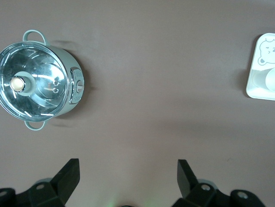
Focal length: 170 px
> how far away is the tray at x=258, y=60 from the camera in this shot
578 mm.
> What's the camera's distance to the point at x=220, y=134?
634 mm.
> Say the depth of the point at x=230, y=43.
577 mm.
> From where the camera sits, does the point at x=122, y=191 lie nearer than the point at x=94, y=40? (yes/no)
No.
> Which one is closer up, the point at x=107, y=17 or the point at x=65, y=67?
The point at x=65, y=67.
> What's the camera depth reading for the point at x=19, y=105?
525 mm.
> How far do you reckon the tray at x=258, y=60 is from the point at x=19, y=105?
815 mm.
